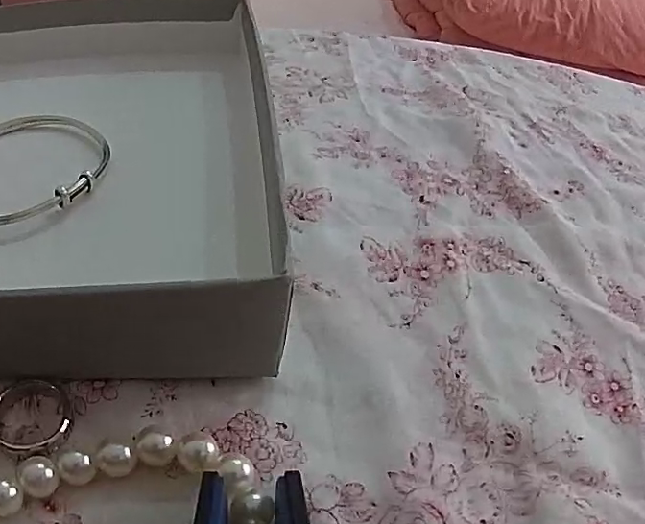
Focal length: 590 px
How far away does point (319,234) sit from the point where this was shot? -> around 19.5 centimetres
